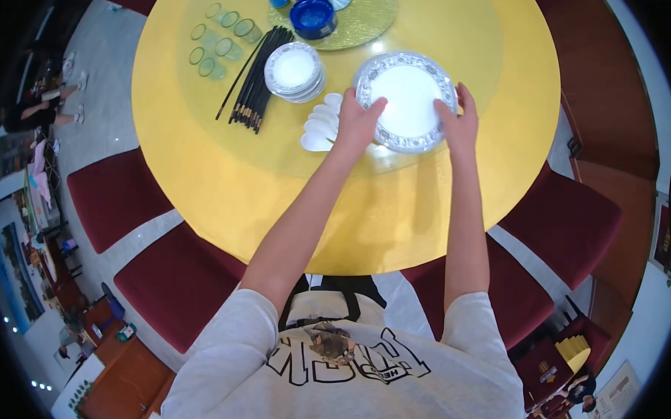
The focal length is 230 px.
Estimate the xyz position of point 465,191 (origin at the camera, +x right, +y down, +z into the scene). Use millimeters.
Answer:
(217, -30, 338)

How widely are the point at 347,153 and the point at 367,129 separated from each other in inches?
2.03

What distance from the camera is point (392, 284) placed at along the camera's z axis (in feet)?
5.05

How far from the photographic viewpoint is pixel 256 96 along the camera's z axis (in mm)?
487

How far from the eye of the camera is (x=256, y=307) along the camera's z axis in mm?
255

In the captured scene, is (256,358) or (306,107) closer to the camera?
(256,358)

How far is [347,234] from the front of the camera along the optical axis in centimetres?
59.9

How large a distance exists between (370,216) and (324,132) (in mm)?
237

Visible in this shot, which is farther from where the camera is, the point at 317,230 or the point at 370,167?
the point at 370,167

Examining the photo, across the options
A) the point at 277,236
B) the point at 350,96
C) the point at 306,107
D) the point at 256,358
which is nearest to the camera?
the point at 256,358

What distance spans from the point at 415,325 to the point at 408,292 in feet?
0.94

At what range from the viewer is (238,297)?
0.874 feet

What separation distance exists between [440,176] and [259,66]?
534 mm

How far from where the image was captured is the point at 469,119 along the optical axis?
1.067ft

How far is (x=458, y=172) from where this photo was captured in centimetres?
34.3

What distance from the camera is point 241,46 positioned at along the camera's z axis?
18.43 inches

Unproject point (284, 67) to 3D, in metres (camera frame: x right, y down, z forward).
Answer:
(-0.105, -0.290, 0.394)

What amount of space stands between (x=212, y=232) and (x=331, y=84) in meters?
0.57

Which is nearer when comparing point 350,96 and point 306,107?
point 350,96

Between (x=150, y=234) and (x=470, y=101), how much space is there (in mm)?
2479

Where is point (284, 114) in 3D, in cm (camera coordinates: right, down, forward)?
(-12.5, -23.0, 51.5)

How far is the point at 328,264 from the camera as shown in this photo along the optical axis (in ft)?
2.08

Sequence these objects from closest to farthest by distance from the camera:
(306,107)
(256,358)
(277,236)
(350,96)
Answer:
(256,358) < (277,236) < (350,96) < (306,107)
